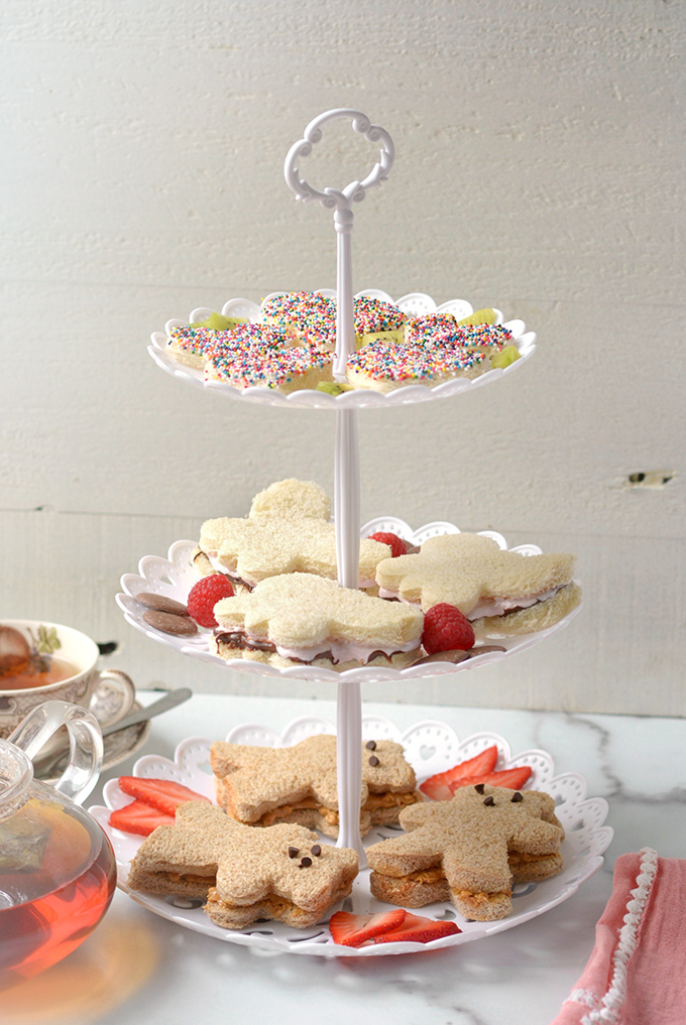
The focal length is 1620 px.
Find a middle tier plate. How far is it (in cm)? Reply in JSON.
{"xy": [187, 574], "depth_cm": 91.0}
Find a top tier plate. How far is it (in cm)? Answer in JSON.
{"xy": [357, 396], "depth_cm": 71.8}
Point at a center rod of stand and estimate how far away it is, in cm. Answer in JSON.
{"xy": [345, 435], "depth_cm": 80.0}
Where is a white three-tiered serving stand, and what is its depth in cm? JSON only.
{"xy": [350, 545], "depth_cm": 81.3}
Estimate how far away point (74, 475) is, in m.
1.10
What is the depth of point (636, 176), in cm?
100.2
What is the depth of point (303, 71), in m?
1.00
